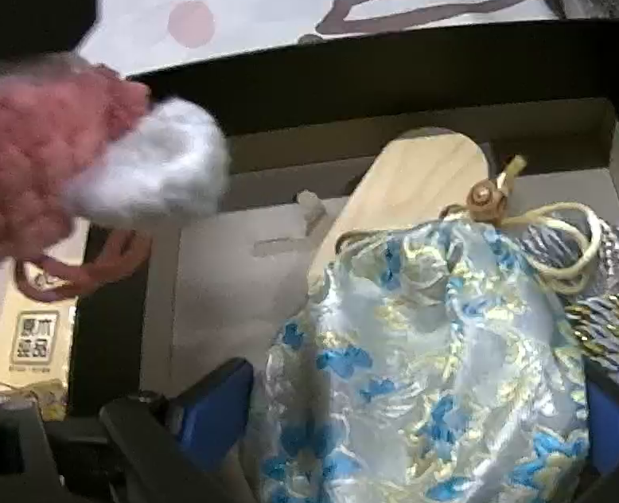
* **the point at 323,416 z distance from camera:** 12.3 centimetres.
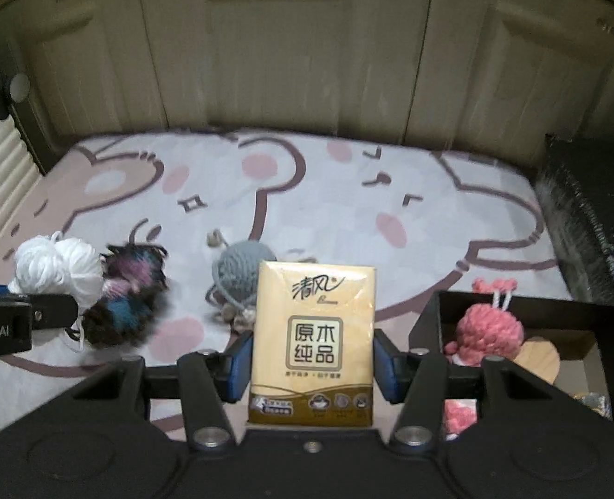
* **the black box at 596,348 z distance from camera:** 23.3 centimetres.
